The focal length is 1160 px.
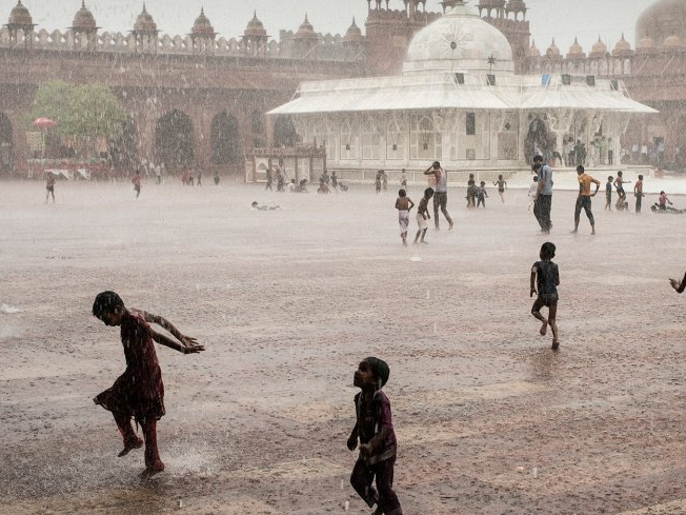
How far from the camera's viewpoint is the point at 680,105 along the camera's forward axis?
187 ft

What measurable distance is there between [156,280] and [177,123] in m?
47.1

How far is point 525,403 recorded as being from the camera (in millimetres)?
7708

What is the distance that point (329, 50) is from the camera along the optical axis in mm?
65152

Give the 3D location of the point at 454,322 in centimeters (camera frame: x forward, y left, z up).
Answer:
(1098, -105, -62)

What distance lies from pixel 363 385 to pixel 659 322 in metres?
6.33

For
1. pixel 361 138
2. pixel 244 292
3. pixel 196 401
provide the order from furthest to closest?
pixel 361 138 > pixel 244 292 > pixel 196 401

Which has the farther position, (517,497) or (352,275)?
(352,275)

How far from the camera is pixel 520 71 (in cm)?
6865

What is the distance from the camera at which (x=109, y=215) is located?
89.8ft

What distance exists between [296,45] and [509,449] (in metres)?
59.7

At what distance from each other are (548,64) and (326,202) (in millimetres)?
38101

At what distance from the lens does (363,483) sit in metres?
5.37

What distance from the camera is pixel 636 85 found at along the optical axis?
5926cm

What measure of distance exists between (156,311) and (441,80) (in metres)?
37.2

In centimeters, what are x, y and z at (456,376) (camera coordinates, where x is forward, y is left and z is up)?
(859, -84, -88)

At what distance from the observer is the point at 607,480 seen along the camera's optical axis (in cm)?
595

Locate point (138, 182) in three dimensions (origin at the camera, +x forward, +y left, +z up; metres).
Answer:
(36.08, 6.26, 2.29)

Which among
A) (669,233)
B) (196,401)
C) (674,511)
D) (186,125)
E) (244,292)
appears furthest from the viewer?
(186,125)

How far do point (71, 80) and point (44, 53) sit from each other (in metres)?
1.68

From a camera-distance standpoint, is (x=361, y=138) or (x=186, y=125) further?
(x=186, y=125)

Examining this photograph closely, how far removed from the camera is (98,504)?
18.7 feet
